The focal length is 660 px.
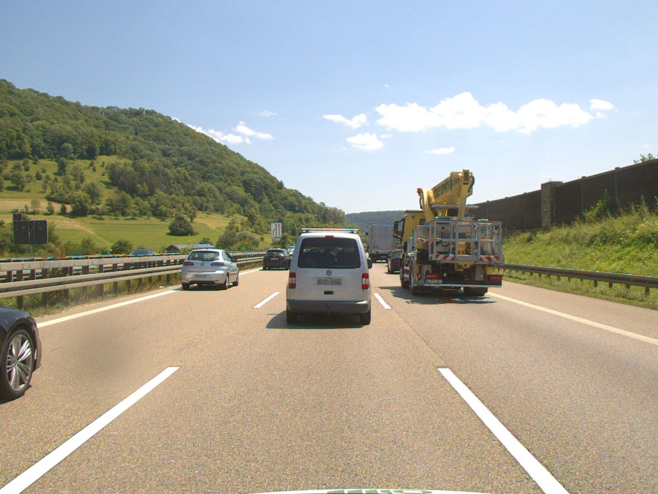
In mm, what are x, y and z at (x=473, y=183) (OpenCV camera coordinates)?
(4344, -1816, 19800)

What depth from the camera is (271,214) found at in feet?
253

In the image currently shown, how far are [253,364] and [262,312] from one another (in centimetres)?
696

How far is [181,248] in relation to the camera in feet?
118

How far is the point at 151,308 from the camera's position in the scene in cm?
1662

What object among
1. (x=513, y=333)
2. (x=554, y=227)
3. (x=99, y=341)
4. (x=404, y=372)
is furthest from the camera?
(x=554, y=227)

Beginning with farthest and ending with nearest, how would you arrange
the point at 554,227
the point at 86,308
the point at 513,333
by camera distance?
the point at 554,227
the point at 86,308
the point at 513,333

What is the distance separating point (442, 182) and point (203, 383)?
15956mm

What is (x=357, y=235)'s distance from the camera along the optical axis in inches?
511

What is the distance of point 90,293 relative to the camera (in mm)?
20534

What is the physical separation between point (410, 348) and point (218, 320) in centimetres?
533

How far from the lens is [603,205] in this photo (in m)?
37.5

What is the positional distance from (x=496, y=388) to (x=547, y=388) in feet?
1.83

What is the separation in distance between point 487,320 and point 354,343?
465cm

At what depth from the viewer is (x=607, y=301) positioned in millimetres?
19205

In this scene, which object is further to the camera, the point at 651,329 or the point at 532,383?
the point at 651,329

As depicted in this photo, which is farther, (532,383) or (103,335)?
(103,335)

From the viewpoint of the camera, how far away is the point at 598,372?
821 cm

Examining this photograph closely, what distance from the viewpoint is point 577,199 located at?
43029 mm

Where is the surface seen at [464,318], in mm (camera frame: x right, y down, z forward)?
(3002, 1497, 14660)

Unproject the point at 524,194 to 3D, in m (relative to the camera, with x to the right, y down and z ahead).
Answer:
(16.11, -4.11, 54.21)

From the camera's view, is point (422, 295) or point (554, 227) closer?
point (422, 295)

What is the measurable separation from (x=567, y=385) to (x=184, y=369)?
4577 millimetres
